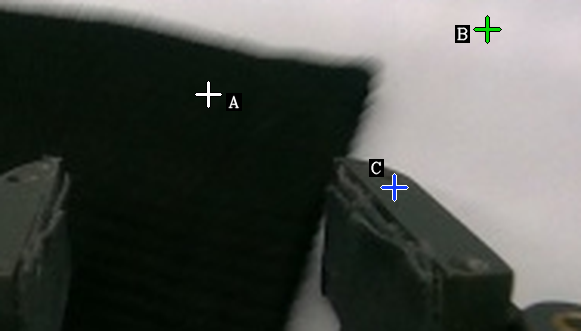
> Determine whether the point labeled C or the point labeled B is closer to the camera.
point labeled C
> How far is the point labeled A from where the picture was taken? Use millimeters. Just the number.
119
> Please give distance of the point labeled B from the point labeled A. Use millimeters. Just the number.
60
